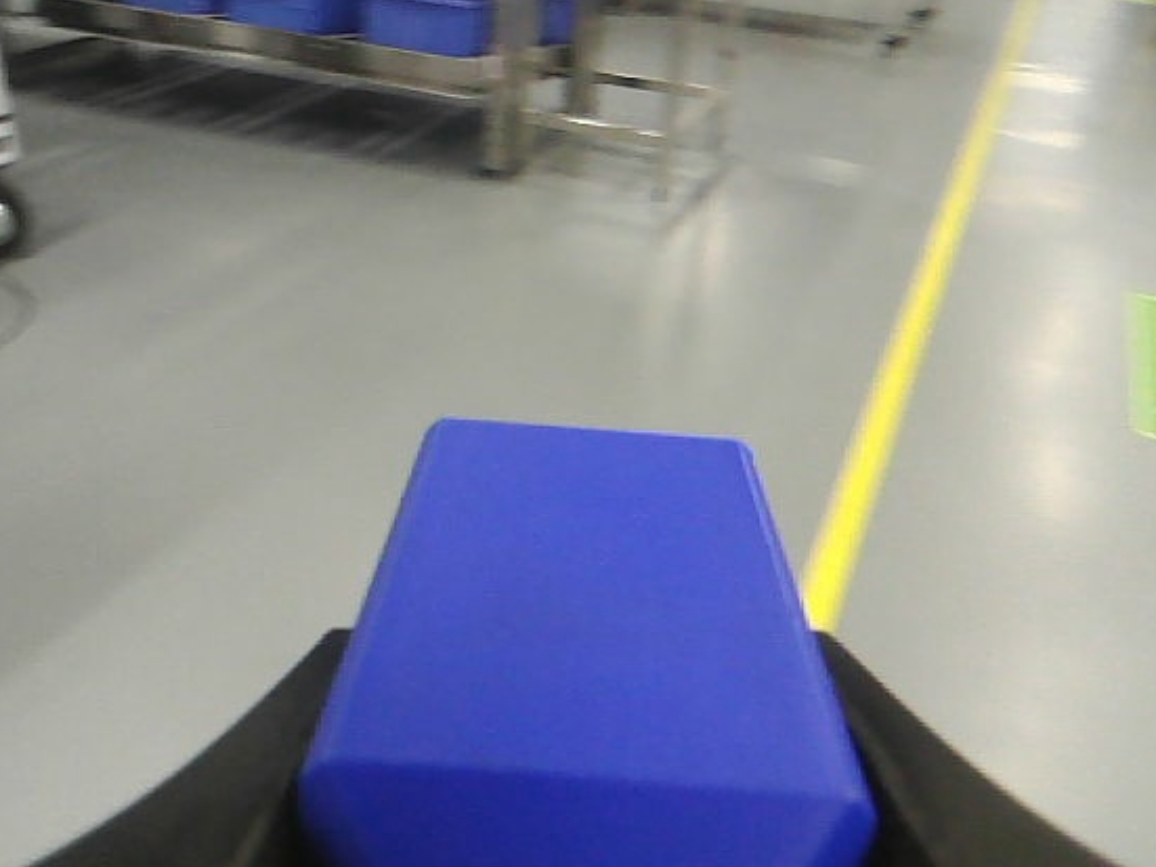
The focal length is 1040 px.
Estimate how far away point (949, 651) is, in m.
1.55
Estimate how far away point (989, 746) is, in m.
1.40
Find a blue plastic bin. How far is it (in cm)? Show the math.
Pixel: (586, 668)
Opposite edges: (328, 702), (838, 702)
Size in the image = 838 - 328 = 510 px
Real size ≈ 4.4 cm
Distance = focal length × real size / size in the image = 1040 × 4.4 / 510 = 9.0 cm
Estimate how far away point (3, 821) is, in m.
1.22
